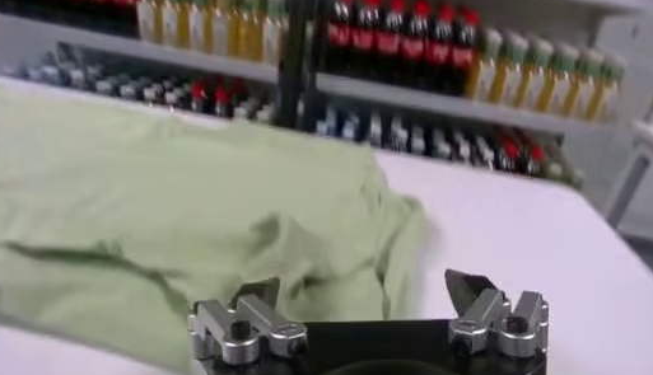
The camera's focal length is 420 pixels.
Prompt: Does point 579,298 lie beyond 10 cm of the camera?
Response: Yes

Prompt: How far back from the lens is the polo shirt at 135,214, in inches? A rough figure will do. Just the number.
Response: 14

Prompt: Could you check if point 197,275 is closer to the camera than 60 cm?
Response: Yes

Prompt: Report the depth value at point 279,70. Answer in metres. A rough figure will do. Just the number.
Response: 1.16

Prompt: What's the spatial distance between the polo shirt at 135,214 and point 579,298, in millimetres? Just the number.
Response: 365

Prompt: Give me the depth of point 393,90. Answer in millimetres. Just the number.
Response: 1187

